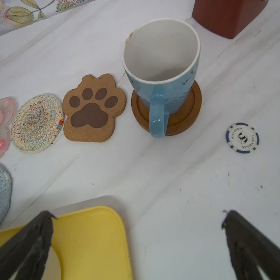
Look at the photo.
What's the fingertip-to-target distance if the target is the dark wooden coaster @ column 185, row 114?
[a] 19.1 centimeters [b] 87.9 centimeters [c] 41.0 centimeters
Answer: a
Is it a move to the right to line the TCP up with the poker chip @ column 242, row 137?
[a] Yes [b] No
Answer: a
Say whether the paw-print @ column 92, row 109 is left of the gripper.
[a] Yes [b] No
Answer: a
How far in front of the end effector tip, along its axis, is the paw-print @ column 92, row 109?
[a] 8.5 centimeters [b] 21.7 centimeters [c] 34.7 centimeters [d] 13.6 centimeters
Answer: b
